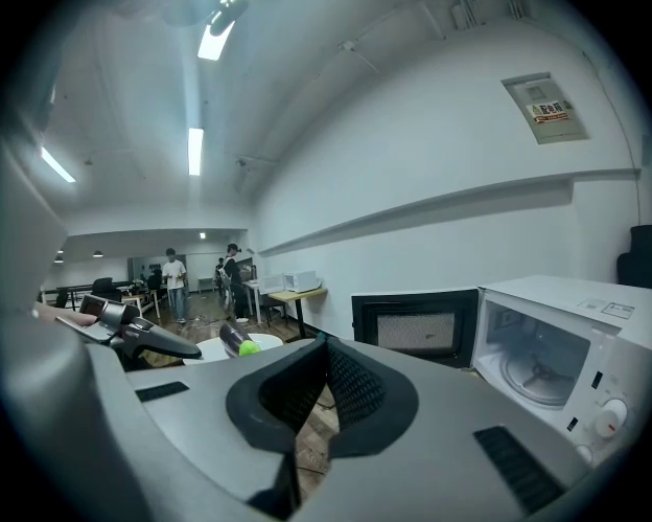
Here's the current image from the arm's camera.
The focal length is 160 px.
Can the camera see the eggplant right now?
Yes
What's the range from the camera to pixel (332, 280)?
2.01 meters
